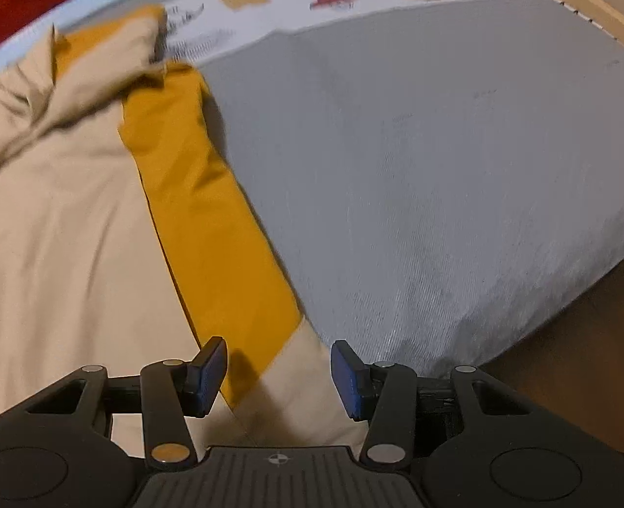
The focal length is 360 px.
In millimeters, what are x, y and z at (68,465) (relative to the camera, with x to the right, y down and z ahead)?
(-40, 36, 44)

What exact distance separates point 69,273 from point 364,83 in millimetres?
266

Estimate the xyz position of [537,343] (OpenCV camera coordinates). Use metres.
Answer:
(0.132, 0.050, 0.179)

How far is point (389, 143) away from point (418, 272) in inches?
3.89

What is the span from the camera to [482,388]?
0.080 m

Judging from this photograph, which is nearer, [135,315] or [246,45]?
[135,315]

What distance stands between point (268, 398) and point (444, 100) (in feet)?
0.828

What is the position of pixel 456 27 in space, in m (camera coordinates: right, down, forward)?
(0.169, -0.254, 0.334)

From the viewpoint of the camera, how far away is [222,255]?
0.642 feet

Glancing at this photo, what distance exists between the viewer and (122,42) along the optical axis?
13.26 inches

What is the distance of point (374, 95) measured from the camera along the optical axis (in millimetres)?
272

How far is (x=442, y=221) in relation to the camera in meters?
0.206

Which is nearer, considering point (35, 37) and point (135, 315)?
point (135, 315)

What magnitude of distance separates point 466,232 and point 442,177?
44 mm

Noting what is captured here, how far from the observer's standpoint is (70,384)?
73 mm

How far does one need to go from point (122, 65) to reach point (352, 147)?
25.9 centimetres

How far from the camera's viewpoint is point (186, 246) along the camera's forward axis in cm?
19.9

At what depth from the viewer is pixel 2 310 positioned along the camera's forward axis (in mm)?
178

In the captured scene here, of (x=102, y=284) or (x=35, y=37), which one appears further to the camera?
(x=35, y=37)

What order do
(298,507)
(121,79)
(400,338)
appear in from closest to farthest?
(298,507), (400,338), (121,79)

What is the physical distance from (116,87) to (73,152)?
8.4 centimetres

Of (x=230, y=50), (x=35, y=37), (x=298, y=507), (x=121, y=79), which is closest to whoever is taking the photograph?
(x=298, y=507)

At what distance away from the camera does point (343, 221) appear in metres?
0.212
